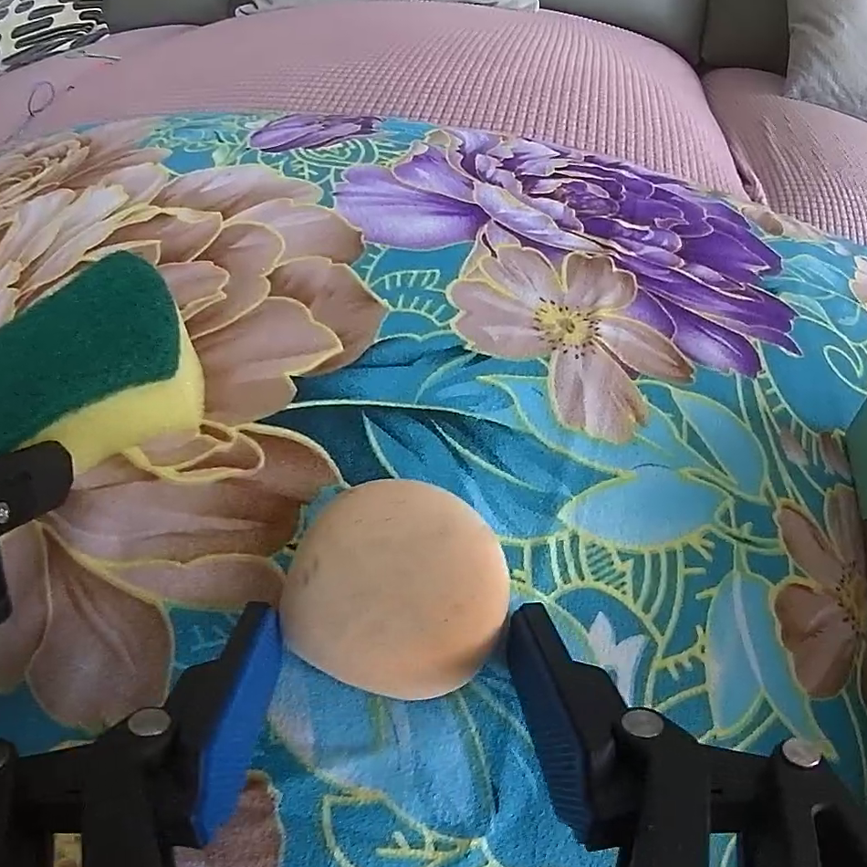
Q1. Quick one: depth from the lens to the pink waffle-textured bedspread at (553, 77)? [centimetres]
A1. Roughly 33.7 centimetres from the viewpoint.

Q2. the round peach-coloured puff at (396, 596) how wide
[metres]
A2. roughly 0.047 metres

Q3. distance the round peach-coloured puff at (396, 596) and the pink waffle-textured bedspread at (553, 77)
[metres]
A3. It's about 0.412 metres.

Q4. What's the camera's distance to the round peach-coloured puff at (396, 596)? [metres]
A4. 0.112 metres, roughly.

